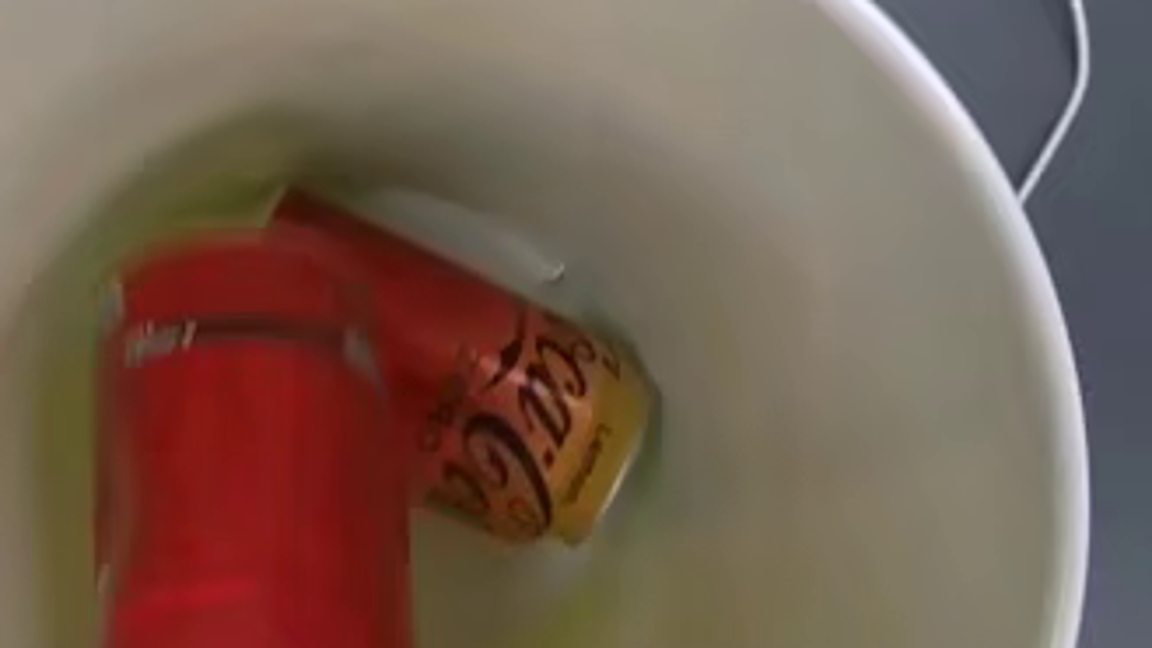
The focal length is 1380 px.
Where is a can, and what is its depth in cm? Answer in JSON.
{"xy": [253, 471], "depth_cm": 28.6}
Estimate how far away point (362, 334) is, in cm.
33.1
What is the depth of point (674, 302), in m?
0.351
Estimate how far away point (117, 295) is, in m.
0.314
